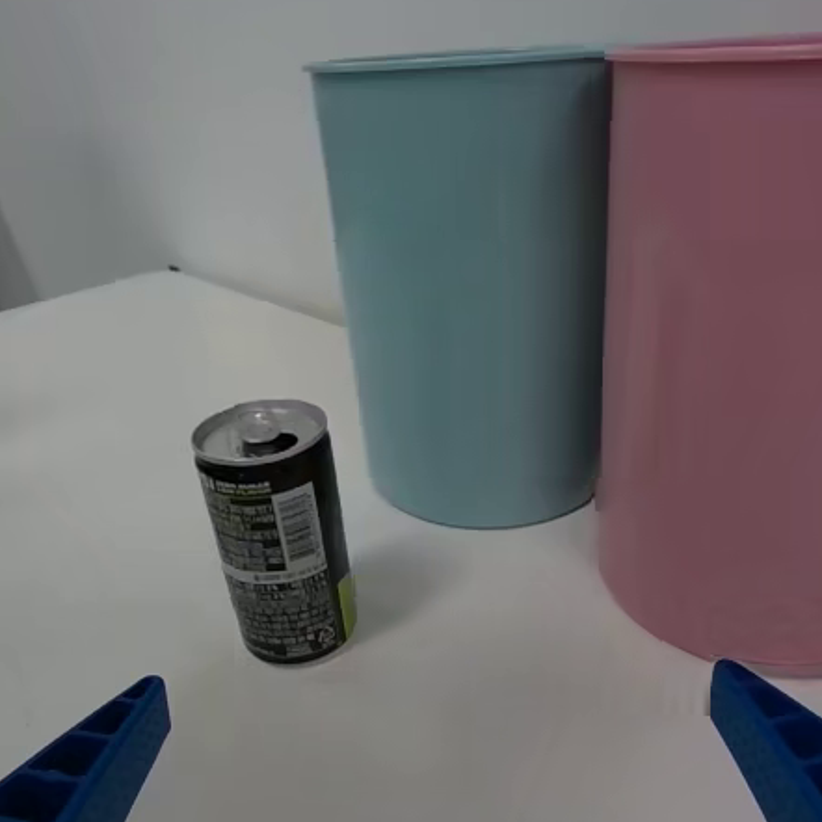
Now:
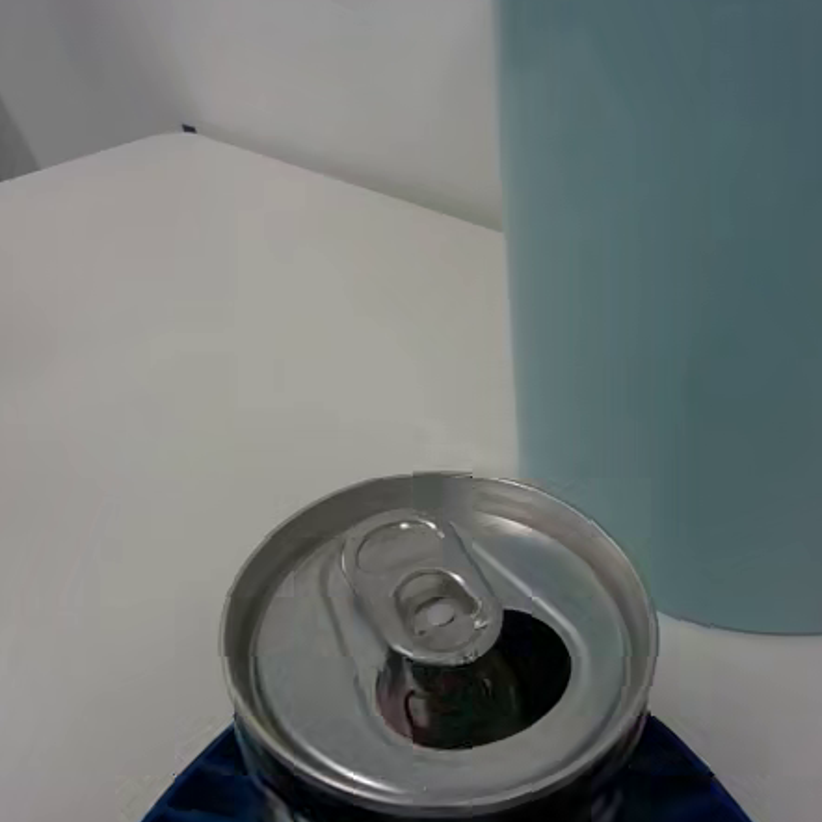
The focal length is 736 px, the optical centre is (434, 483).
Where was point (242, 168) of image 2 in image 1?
[213, 297]
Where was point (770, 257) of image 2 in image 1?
[429, 331]
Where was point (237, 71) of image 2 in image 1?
[213, 232]
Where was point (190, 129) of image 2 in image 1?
[173, 268]
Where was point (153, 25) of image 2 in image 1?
[153, 197]
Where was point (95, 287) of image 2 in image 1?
[107, 370]
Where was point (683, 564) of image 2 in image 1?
[430, 489]
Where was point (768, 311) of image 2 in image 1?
[434, 354]
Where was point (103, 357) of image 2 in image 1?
[115, 411]
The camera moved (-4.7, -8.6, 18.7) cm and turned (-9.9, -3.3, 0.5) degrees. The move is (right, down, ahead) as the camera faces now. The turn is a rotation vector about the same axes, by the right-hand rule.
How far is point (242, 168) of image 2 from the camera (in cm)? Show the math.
Same point in image 1: (213, 297)
Lens distortion: small
Corrected for the turn = (213, 297) rotated by (9.9, 3.3, -0.5) degrees = (244, 160)
Shift in y = 160 - 168 = -8 px, too small to triangulate
Estimated depth ≈ 56.7 cm
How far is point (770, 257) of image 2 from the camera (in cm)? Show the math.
Same point in image 1: (429, 331)
Lens distortion: small
Corrected for the turn = (429, 331) rotated by (9.9, 3.3, -0.5) degrees = (470, 192)
Shift in x = 470 - 770 = -300 px
Pixels from centre = 470 - 434 = 36 px
Depth = (focal length × move right - pixels from centre × move ahead) / shift = (736 × (-4.7) - 36 × 18.7) / (-300) = (-3459.2 - 673.2) / (-300) = -4132.4 / (-300) = 13.8 cm
